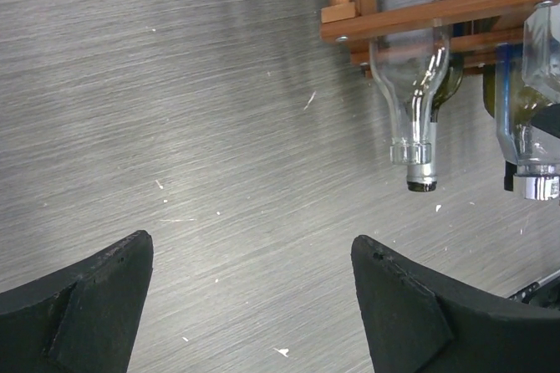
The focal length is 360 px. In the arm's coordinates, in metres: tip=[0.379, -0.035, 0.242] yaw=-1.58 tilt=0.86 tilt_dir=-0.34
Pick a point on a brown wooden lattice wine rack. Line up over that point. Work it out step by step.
Brown wooden lattice wine rack: at (437, 13)
Spot straight below the gripper: (173, 194)
Offset right in the picture ≈ 0.114 m
Offset up in the picture ≈ 0.112 m
Picture right, in the arm's axes = (cos(yaw), sin(yaw)) = (cos(-1.58), sin(-1.58)) = (-0.009, -1.000)
Picture up, in the arm's axes = (-sin(yaw), cos(yaw)) = (1.000, -0.009)
Move = offset right × picture right + offset up × picture up = 0.114 × (-0.009, -1.000) + 0.112 × (1.000, -0.009) = (0.111, -0.115) m
Target = tip + move = (0.379, -0.035) + (0.111, -0.115) = (0.490, -0.150) m
Length of the move = √(0.111² + (-0.115)²) = 0.160 m
Already lined up (within 0.02 m)? 0.160 ≥ 0.02, so no
